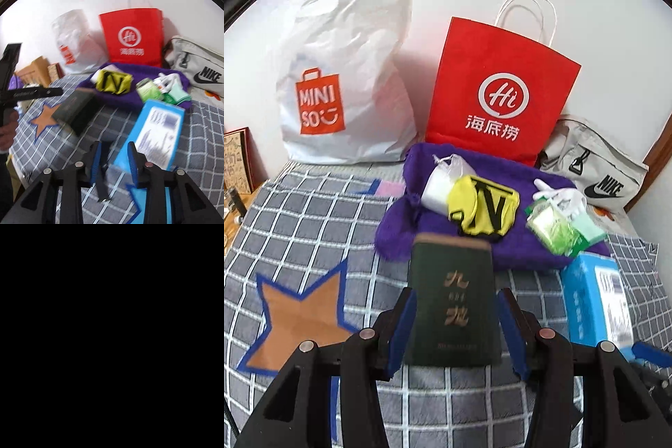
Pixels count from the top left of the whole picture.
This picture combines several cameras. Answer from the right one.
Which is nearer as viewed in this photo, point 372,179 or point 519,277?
point 519,277

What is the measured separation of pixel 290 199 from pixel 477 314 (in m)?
0.304

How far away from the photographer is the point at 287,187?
0.883 ft

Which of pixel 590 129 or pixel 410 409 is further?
pixel 590 129

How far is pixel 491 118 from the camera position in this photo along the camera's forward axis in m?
0.333

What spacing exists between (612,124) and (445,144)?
489mm

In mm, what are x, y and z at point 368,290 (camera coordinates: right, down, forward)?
(-85, 69, 207)

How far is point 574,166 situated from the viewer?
39.0cm

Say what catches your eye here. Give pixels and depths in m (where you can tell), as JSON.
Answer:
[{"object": "carton", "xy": [595, 297], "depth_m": 0.201}, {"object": "bed cover", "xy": [298, 214], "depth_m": 0.249}, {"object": "flat pack", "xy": [453, 327], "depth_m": 0.148}, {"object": "towel", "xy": [515, 248]}]

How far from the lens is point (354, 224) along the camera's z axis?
261mm

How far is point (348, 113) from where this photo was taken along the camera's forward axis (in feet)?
0.778

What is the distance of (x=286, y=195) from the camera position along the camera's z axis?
25.9 cm

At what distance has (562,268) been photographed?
0.275 metres

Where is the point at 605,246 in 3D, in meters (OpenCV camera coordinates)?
(0.275, 0.034, 0.295)

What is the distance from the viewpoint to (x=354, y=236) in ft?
0.823

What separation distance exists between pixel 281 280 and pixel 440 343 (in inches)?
7.80

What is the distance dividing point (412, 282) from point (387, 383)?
10.6 cm

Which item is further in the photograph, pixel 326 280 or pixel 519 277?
pixel 519 277
